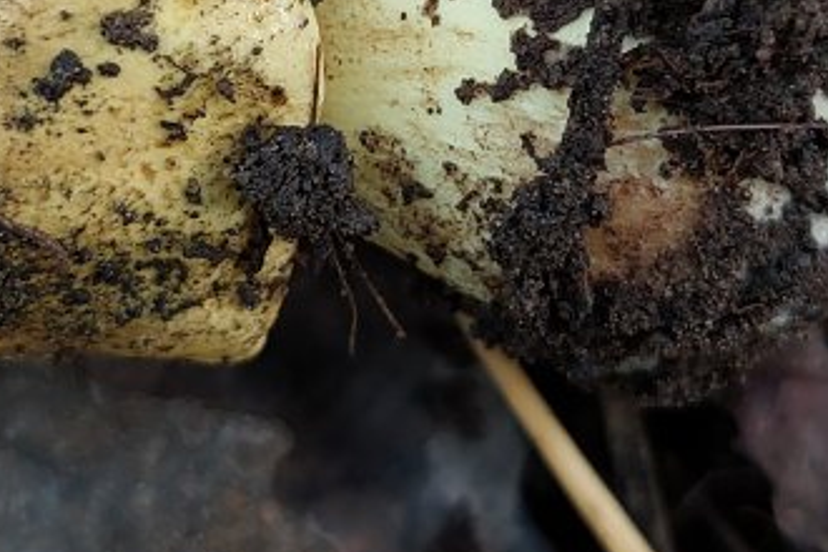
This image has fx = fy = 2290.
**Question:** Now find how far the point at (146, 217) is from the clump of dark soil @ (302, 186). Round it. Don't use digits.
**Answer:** One centimetre

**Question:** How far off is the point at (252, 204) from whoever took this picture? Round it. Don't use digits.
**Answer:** Fifteen centimetres

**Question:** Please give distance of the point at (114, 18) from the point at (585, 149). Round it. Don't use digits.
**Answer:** Three centimetres

